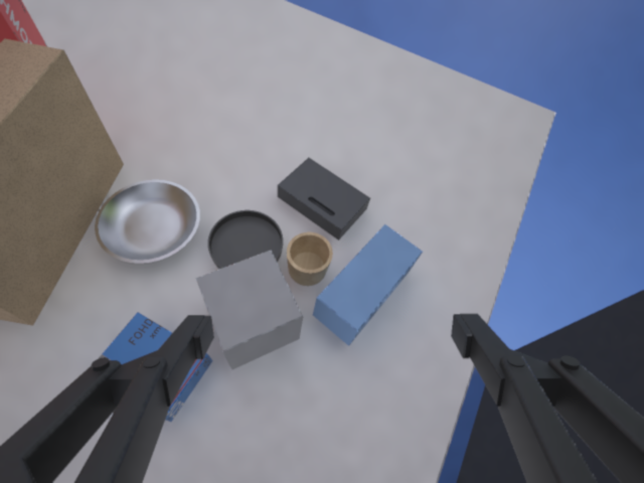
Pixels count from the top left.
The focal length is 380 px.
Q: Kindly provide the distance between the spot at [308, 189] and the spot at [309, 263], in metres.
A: 0.08 m.
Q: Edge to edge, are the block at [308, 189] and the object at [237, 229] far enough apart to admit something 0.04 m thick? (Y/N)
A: N.
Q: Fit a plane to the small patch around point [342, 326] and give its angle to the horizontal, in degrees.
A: 89 degrees.
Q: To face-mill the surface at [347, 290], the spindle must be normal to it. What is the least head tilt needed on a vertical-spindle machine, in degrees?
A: 0 degrees.
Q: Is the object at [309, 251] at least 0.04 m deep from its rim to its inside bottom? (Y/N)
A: N.
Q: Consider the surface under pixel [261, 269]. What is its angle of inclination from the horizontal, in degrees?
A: 0 degrees.
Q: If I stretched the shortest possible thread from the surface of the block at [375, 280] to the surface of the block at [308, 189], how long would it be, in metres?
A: 0.03 m.
